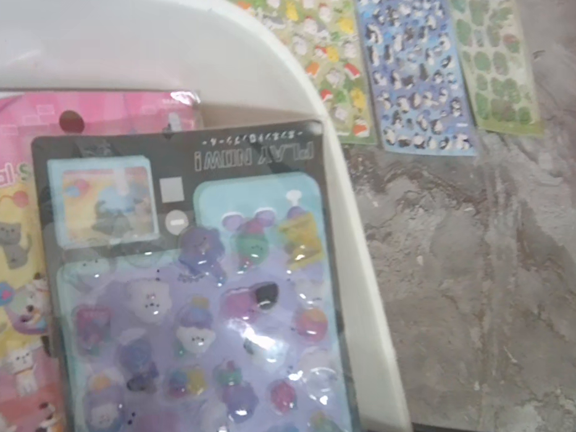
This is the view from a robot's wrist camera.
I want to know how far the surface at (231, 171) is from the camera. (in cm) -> I'd say 12.7 cm.
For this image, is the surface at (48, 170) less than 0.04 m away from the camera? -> Nope.
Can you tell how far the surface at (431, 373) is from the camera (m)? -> Looks like 0.259 m.
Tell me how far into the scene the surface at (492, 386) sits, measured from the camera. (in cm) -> Its depth is about 29.4 cm.
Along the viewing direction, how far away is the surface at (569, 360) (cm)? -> Close to 36.0 cm.
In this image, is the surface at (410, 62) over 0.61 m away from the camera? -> Nope.
